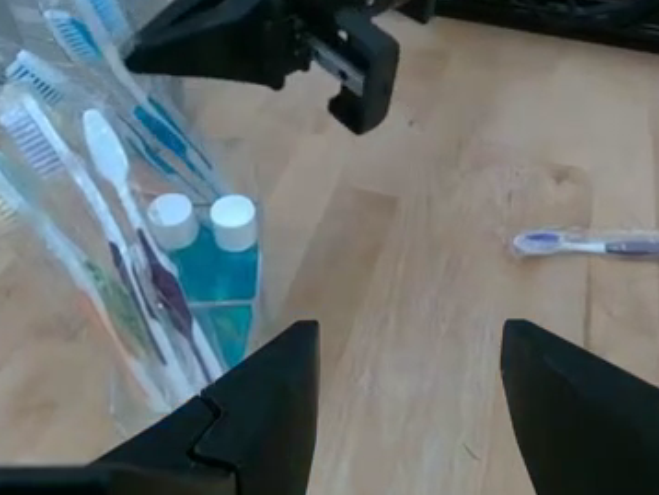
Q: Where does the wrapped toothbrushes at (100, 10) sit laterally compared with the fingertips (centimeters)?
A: 14 centimeters left
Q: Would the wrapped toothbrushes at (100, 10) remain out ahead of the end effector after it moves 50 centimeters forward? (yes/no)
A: no
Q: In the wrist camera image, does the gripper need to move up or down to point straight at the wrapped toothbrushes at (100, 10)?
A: up
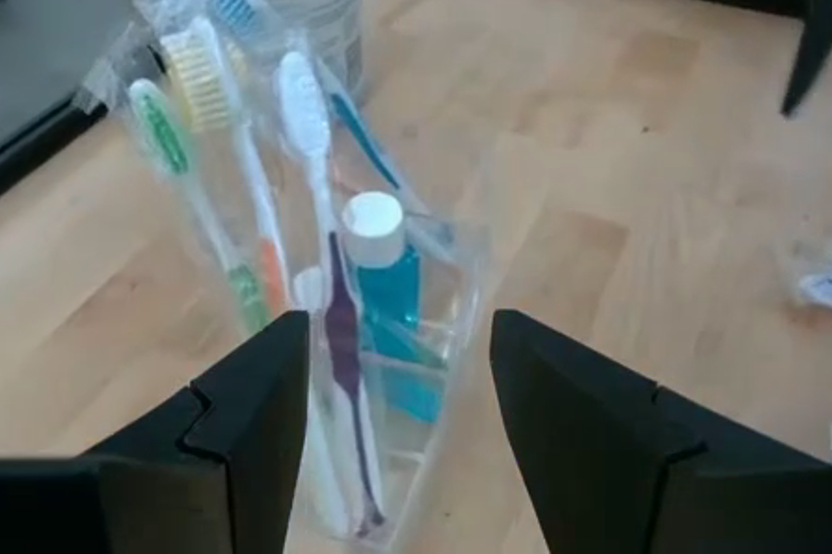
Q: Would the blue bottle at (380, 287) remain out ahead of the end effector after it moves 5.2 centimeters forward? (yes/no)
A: yes
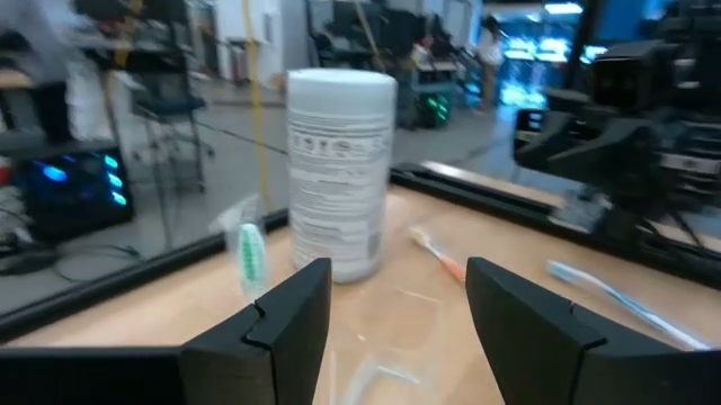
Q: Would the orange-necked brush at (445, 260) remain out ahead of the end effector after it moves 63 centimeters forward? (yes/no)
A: no
